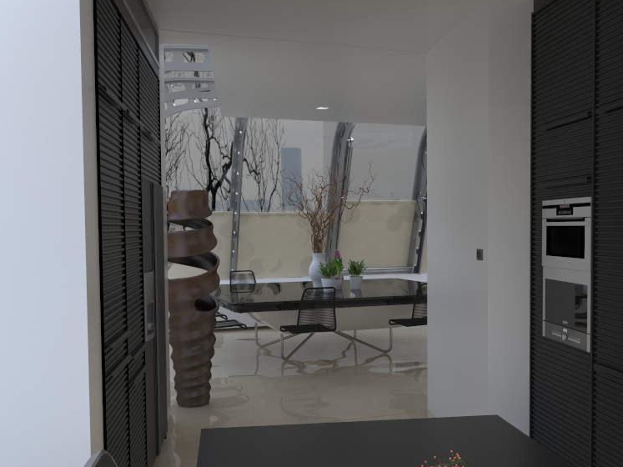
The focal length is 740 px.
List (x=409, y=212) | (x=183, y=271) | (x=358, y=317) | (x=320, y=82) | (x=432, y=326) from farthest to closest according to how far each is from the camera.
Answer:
(x=409, y=212) → (x=183, y=271) → (x=358, y=317) → (x=320, y=82) → (x=432, y=326)

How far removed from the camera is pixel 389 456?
2070 millimetres

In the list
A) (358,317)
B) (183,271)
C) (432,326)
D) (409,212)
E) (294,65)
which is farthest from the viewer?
(409,212)

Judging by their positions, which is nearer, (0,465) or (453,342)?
(0,465)

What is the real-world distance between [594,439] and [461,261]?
1.63m

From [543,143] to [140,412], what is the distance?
9.18ft

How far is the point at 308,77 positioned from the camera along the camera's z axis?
6944 mm

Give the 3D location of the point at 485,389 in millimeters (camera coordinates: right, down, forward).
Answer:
(1092, 979, 4567)

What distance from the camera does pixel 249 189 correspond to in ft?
36.1

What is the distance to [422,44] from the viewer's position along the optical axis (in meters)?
5.72

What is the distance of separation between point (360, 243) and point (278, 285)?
8.70 feet

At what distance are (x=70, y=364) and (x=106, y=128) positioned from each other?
41.8 inches

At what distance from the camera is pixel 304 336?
10167 millimetres

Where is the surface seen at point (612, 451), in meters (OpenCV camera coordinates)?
(1.49, 1.08, 3.57)

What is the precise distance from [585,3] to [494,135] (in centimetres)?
94

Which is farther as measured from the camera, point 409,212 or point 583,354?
point 409,212

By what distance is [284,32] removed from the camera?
5354mm

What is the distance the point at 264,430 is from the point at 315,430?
0.16m

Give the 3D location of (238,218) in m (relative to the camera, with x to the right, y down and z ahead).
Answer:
(-1.06, -0.22, 10.77)

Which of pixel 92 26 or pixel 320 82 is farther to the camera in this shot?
pixel 320 82

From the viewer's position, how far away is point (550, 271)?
14.0 ft

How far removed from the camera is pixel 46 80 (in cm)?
278

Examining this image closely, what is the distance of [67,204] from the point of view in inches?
110
